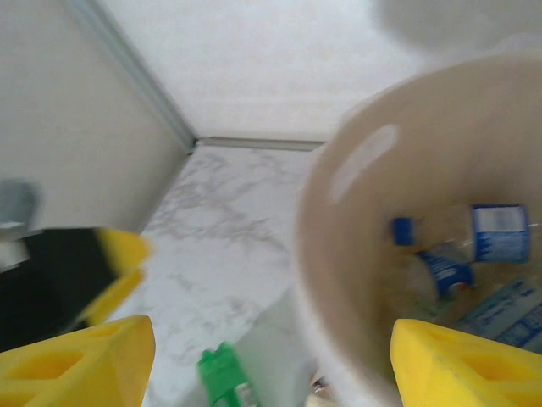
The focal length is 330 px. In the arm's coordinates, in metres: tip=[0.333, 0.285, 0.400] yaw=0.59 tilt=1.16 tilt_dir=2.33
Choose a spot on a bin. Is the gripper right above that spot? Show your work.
Bin: pixel (452, 136)
Spot straight below the gripper: (340, 393)
Error right in the picture ≈ 0.115 m
Error up in the picture ≈ 0.204 m
Picture right, in the arm's axes = (cos(yaw), sin(yaw)) = (cos(0.59), sin(0.59)) = (0.831, 0.556)
Picture up, in the arm's axes = (-sin(yaw), cos(yaw)) = (-0.556, 0.831)
Move = error right · picture right + error up · picture up = 0.115 · (0.831, 0.556) + 0.204 · (-0.556, 0.831) = (-0.018, 0.233) m
Goal = tip + move = (0.333, 0.285) + (-0.018, 0.233) = (0.315, 0.518) m
Distance to move = √((-0.018)² + 0.233²) = 0.234 m
Lined up (within 0.02 m)? 0.234 ≥ 0.02, so no
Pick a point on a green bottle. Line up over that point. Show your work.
Green bottle: pixel (230, 389)
Spot straight below the gripper: (340, 393)
Error right in the picture ≈ -0.184 m
Error up in the picture ≈ 0.057 m
Picture right, in the arm's axes = (cos(yaw), sin(yaw)) = (cos(0.59), sin(0.59)) = (0.831, 0.556)
Picture up, in the arm's axes = (-sin(yaw), cos(yaw)) = (-0.556, 0.831)
Move = error right · picture right + error up · picture up = -0.184 · (0.831, 0.556) + 0.057 · (-0.556, 0.831) = (-0.185, -0.055) m
Goal = tip + move = (0.333, 0.285) + (-0.185, -0.055) = (0.148, 0.230) m
Distance to move = √((-0.185)² + (-0.055)²) = 0.193 m
Lined up to begin with (within 0.02 m)? 0.193 ≥ 0.02, so no
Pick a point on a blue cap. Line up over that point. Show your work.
Blue cap: pixel (403, 225)
Spot straight below the gripper: (340, 393)
Error right in the picture ≈ 0.059 m
Error up in the picture ≈ 0.174 m
Picture right, in the arm's axes = (cos(yaw), sin(yaw)) = (cos(0.59), sin(0.59)) = (0.831, 0.556)
Picture up, in the arm's axes = (-sin(yaw), cos(yaw)) = (-0.556, 0.831)
Move = error right · picture right + error up · picture up = 0.059 · (0.831, 0.556) + 0.174 · (-0.556, 0.831) = (-0.048, 0.177) m
Goal = tip + move = (0.333, 0.285) + (-0.048, 0.177) = (0.285, 0.462) m
Distance to move = √((-0.048)² + 0.177²) = 0.183 m
Lined up to begin with (within 0.02 m)? 0.183 ≥ 0.02, so no
